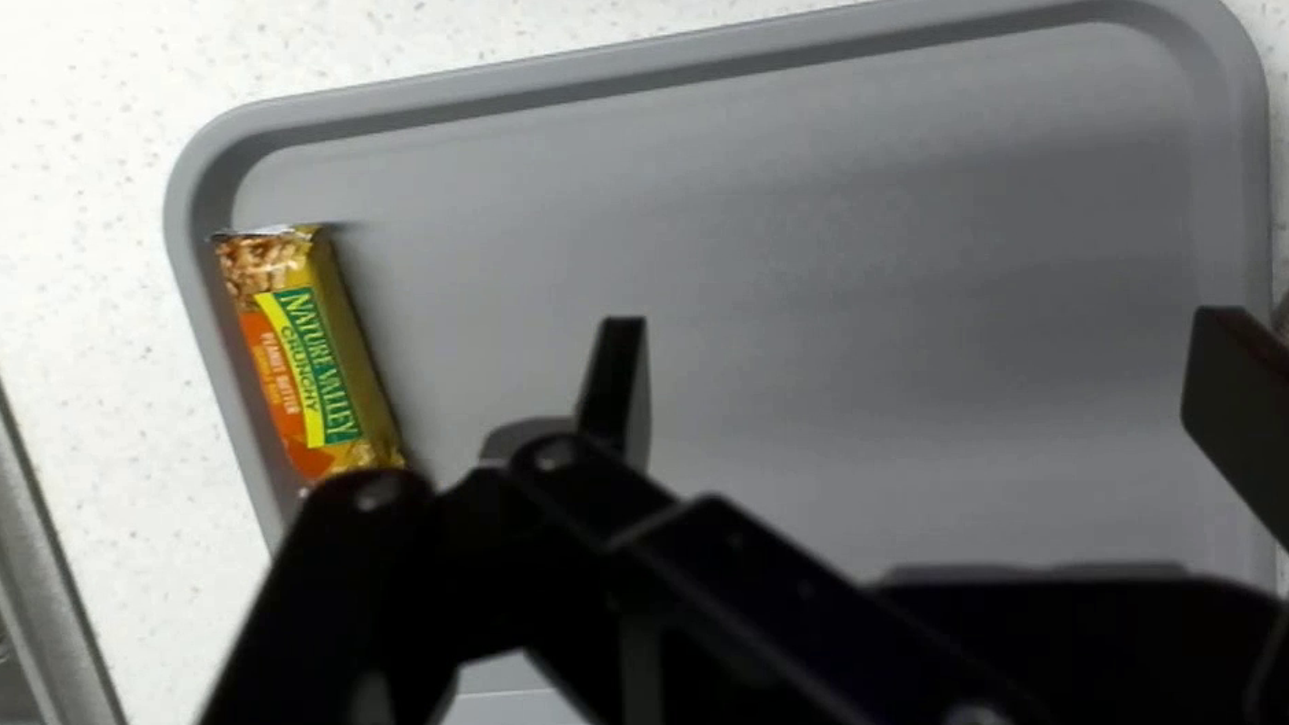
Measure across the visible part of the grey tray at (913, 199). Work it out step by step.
True size ≈ 41.4 cm
Edge pixels: (182, 289), (1268, 274)
Size in pixels = sqrt((1268 - 182)^2 + (289 - 274)^2) = 1086 px
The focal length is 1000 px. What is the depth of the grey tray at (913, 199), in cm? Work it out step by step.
Depth = focal length * true size / size in pixels = 1000 * 41.4 / 1086 = 38.1 cm
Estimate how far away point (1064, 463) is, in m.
0.40
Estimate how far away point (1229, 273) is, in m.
0.36
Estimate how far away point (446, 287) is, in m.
0.41
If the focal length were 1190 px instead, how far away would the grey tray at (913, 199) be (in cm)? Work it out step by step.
Depth = focal length * true size / size in pixels = 1190 * 41.4 / 1086 = 45.4 cm
